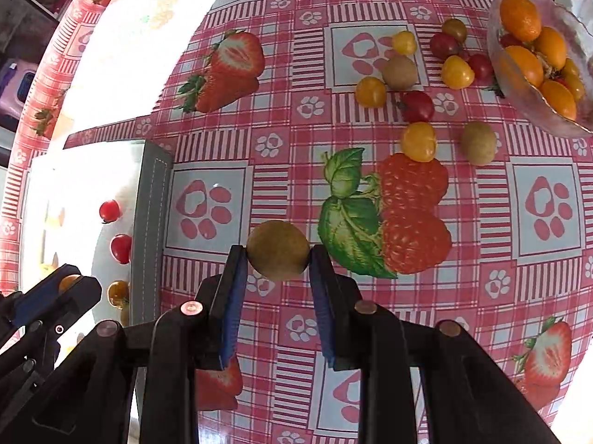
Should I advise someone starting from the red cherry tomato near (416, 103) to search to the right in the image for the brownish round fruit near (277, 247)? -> no
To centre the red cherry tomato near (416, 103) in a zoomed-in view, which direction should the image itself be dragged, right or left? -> left
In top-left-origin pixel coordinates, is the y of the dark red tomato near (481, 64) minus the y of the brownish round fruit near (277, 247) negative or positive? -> negative
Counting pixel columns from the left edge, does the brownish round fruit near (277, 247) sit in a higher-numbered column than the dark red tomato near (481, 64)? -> no
